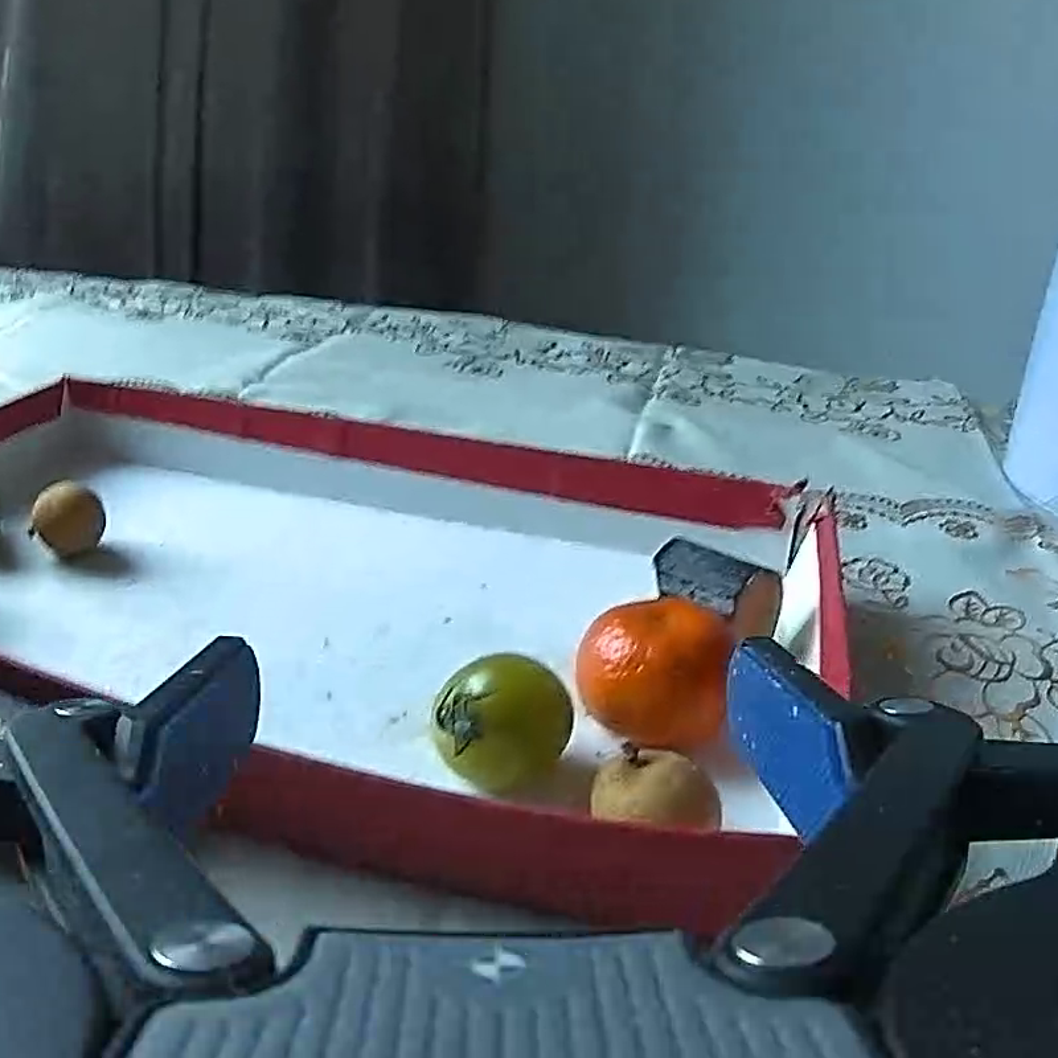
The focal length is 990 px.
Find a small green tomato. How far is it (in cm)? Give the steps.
Location: (501, 722)
Endpoints: (440, 689), (561, 755)
Size in pixels = √((561 - 440)² + (755 - 689)²) = 138 px
Physical size ≈ 3.2 cm
Distance = focal length × physical size / size in pixels = 990 × 3.2 / 138 = 23.0 cm
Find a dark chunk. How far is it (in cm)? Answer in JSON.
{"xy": [713, 577], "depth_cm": 27.8}
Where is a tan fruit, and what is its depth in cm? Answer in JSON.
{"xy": [653, 788], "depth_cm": 20.0}
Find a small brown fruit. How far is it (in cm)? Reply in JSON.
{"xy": [69, 517], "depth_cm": 31.1}
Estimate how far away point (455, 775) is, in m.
0.235
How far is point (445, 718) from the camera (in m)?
0.223
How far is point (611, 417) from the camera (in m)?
0.522
